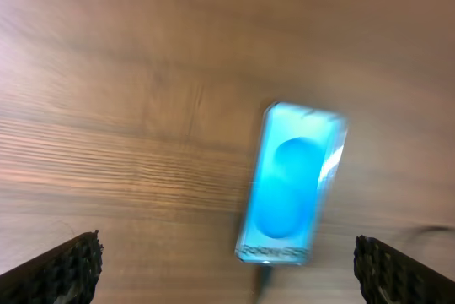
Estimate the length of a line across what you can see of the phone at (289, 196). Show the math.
True span: about 14.5 cm
Edges: (275, 262), (308, 108)
Span in the image = sqrt((308 - 275)^2 + (262 - 108)^2) = 157 px
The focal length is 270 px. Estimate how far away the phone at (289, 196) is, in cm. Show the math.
Depth = focal length * true span / span in the image = 270 * 14.5 / 157 = 24.9 cm
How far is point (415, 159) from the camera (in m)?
0.285
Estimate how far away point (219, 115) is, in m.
0.219
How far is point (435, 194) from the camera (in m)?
0.304
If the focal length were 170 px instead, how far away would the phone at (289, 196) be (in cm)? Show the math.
Depth = focal length * true span / span in the image = 170 * 14.5 / 157 = 15.7 cm
